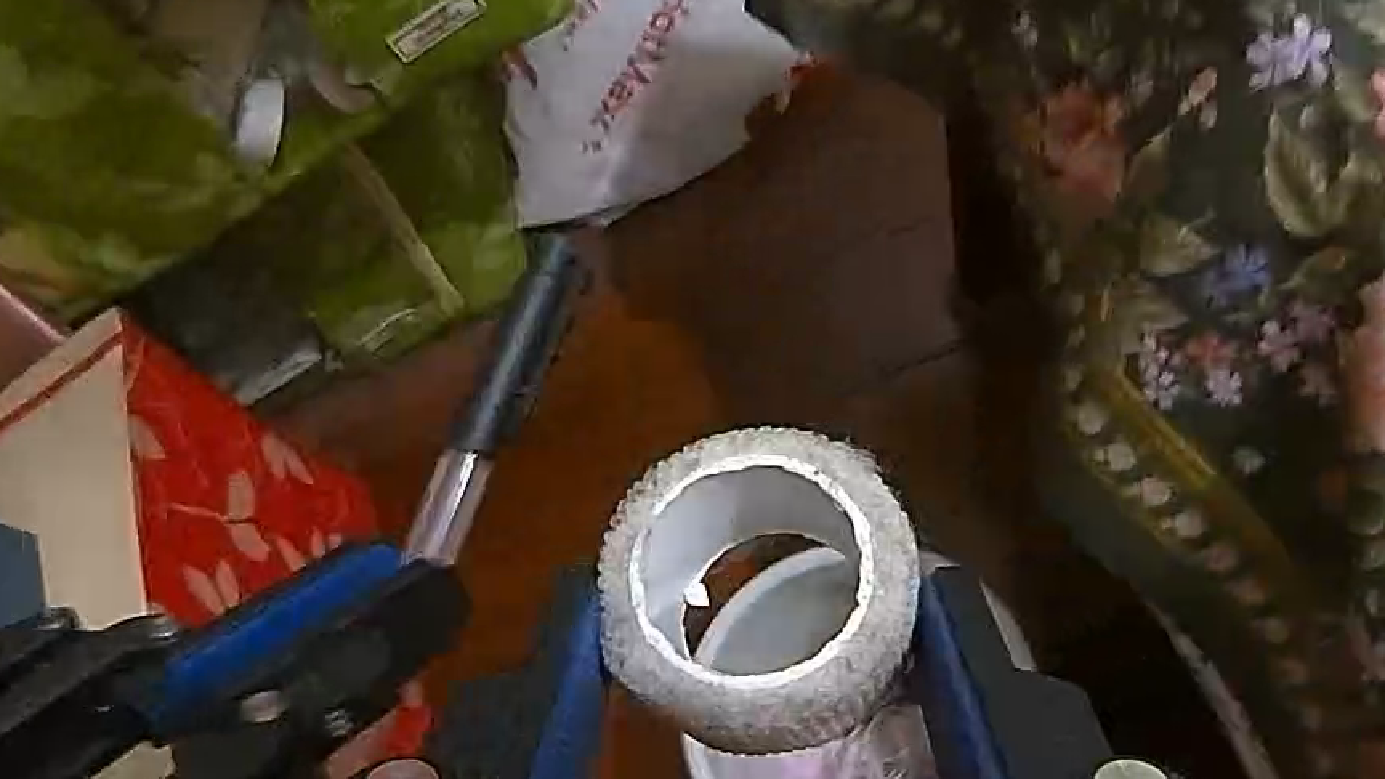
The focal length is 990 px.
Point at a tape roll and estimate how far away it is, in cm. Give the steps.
Position in the image: (722, 492)
Opposite edges: (759, 427), (759, 752)
Size in pixels = 752 - 427 = 325 px
Real size ≈ 4.1 cm
Depth = focal length · real size / size in pixels = 990 · 4.1 / 325 = 12.5 cm
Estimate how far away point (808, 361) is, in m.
0.785
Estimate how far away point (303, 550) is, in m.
0.628
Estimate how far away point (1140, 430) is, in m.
0.321
